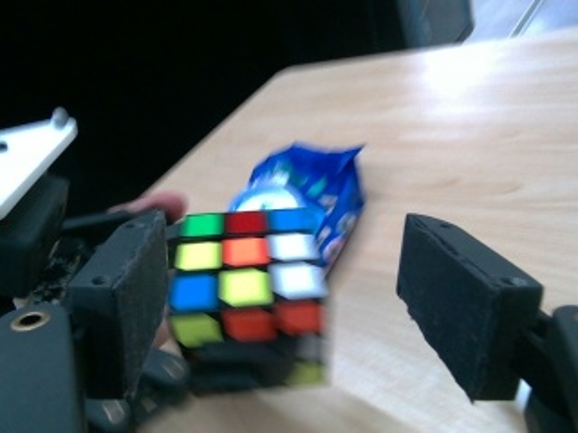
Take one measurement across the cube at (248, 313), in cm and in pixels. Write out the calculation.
Physical size ≈ 6.7 cm
Edge pixels: (243, 213), (253, 386)
Size in the image = √((253 - 243)² + (386 - 213)²) = 173 px
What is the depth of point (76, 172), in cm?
101.6
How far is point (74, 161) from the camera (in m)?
1.012
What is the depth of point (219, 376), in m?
0.141
